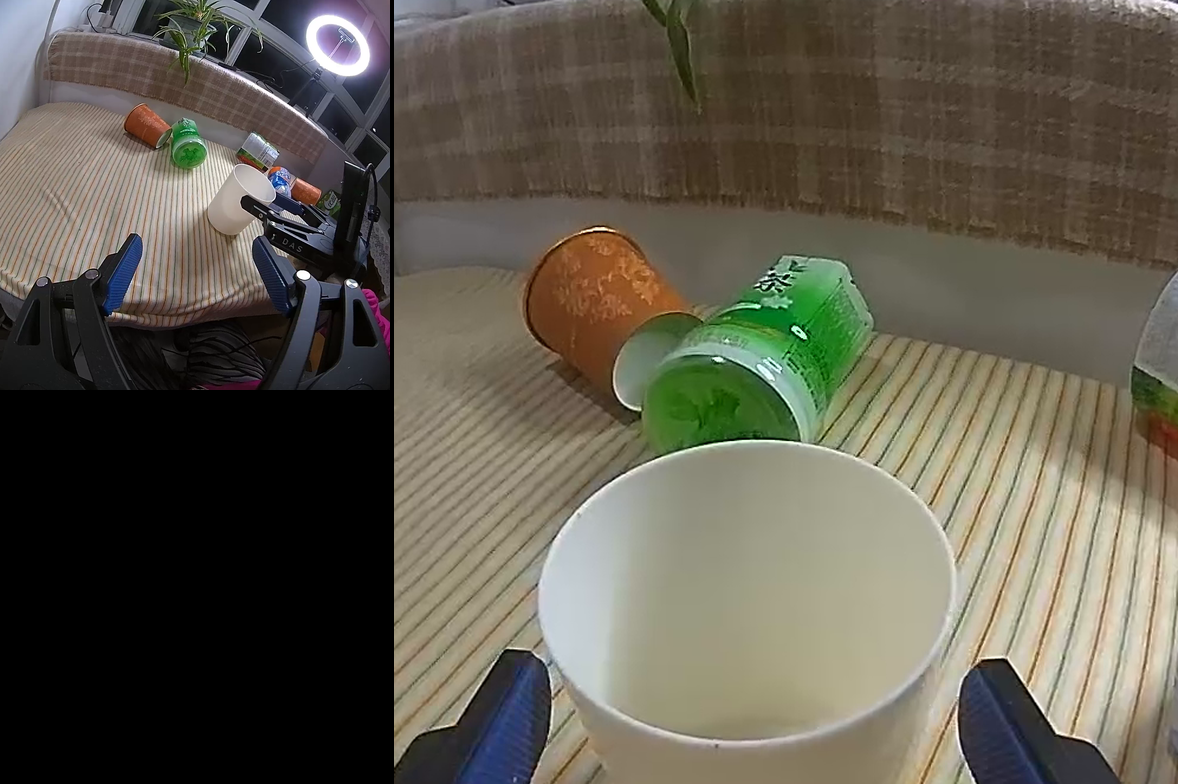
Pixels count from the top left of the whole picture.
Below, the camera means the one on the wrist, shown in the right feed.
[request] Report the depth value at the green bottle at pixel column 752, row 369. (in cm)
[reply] ~24.9 cm
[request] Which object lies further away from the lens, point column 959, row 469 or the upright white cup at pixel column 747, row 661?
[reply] point column 959, row 469
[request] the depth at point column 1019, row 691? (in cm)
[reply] ~9.9 cm
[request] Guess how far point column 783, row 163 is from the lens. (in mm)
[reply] ~390 mm
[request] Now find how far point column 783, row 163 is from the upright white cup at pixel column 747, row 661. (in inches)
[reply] ~11.7 in
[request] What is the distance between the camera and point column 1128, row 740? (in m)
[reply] ~0.183 m
